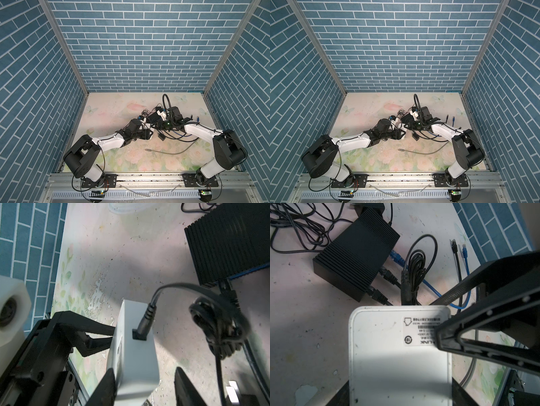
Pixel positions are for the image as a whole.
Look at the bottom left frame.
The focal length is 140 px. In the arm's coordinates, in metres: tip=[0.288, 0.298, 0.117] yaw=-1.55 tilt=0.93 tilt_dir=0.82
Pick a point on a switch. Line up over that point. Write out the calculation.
Switch: pixel (135, 358)
Going straight down, the gripper lands at: (141, 374)
Error right in the image ≈ 0.004 m
Error up in the image ≈ 0.013 m
Image right, in the arm's axes = (cos(yaw), sin(yaw)) = (cos(-1.55), sin(-1.55)) = (0.021, -1.000)
Image up, in the arm's axes = (-sin(yaw), cos(yaw)) = (1.000, 0.021)
Move = error right * image right + error up * image up = 0.004 * (0.021, -1.000) + 0.013 * (1.000, 0.021) = (0.013, -0.004) m
Target = tip + move = (0.288, 0.298) + (0.013, -0.004) = (0.301, 0.294) m
Distance to move = sqrt(0.013^2 + (-0.004)^2) = 0.014 m
Lined up already (within 0.02 m)? 0.014 < 0.02, so yes
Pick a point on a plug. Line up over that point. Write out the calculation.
Plug: pixel (144, 322)
Going straight down, the gripper lands at: (141, 374)
Error right in the image ≈ 0.007 m
Error up in the image ≈ 0.034 m
Image right, in the arm's axes = (cos(yaw), sin(yaw)) = (cos(-1.55), sin(-1.55)) = (0.021, -1.000)
Image up, in the arm's axes = (-sin(yaw), cos(yaw)) = (1.000, 0.021)
Move = error right * image right + error up * image up = 0.007 * (0.021, -1.000) + 0.034 * (1.000, 0.021) = (0.034, -0.006) m
Target = tip + move = (0.288, 0.298) + (0.034, -0.006) = (0.322, 0.292) m
Distance to move = sqrt(0.034^2 + (-0.006)^2) = 0.035 m
Lined up already (within 0.02 m)? 0.035 >= 0.02, so no
